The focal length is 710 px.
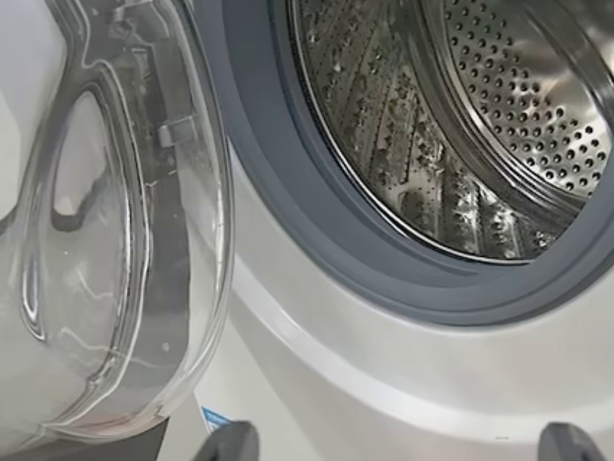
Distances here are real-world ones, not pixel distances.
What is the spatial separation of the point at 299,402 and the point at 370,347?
0.104 metres

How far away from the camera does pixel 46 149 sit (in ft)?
1.087

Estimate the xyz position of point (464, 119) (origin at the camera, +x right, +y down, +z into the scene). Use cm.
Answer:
(18.3, -12.8, 86.5)

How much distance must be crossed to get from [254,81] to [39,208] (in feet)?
0.873

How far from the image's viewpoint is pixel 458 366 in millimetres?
488

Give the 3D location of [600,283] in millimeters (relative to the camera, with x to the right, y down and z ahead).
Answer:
(164, 29, 390)

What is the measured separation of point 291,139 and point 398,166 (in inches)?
9.08

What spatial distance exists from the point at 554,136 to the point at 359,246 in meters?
0.350

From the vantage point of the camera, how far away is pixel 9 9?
32.3 cm

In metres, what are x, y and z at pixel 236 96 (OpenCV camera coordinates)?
(-0.050, -0.093, 0.546)

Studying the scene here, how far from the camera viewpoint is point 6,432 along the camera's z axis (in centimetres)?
32.4

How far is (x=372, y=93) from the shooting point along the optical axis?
808mm

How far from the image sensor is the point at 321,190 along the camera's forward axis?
58.1 centimetres

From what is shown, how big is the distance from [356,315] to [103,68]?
0.265 meters

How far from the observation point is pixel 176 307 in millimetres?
384

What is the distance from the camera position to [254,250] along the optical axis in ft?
1.954

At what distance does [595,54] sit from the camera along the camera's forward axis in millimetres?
722
